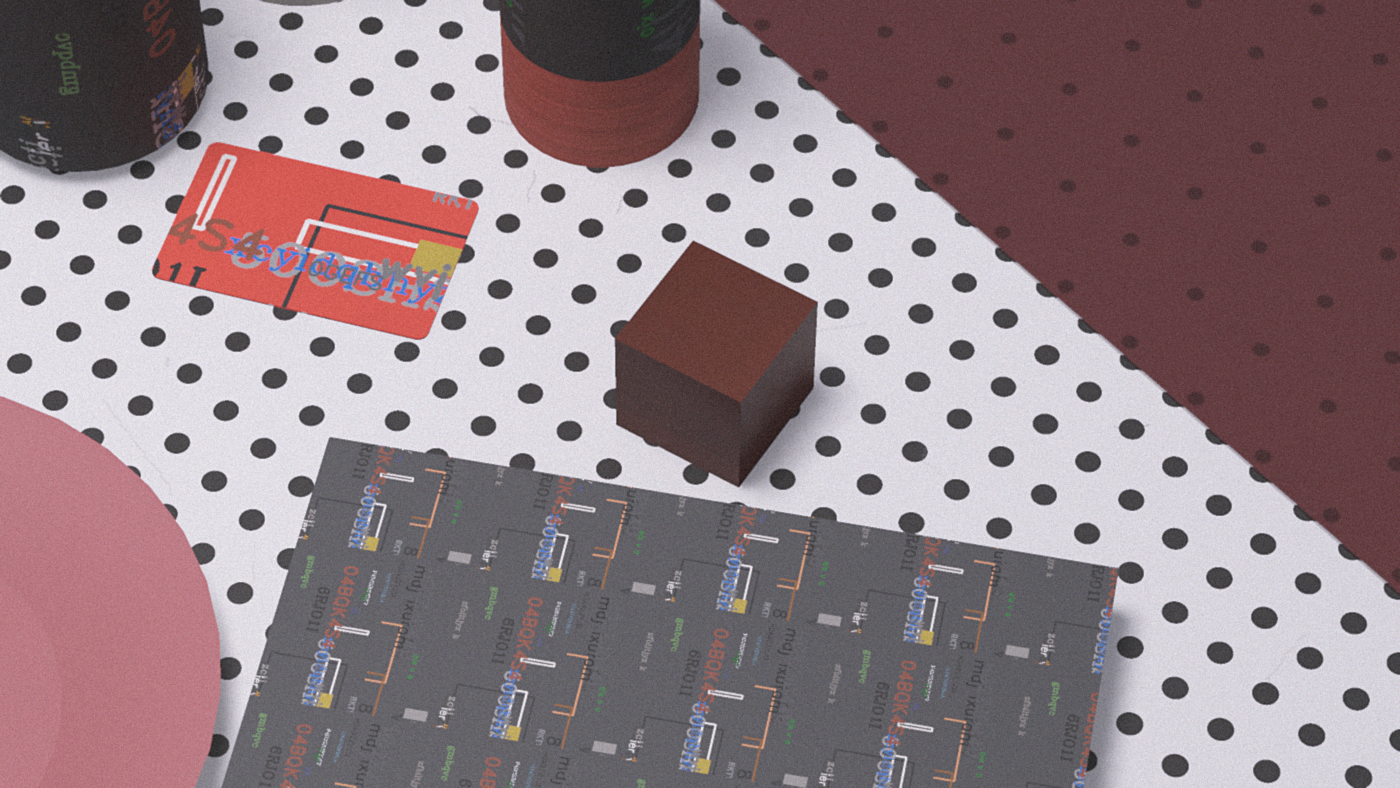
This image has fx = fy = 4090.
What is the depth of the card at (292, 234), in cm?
124.2
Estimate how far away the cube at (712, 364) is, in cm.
118.6
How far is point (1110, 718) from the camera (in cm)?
112.0
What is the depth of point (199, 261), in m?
1.210
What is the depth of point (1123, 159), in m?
2.413
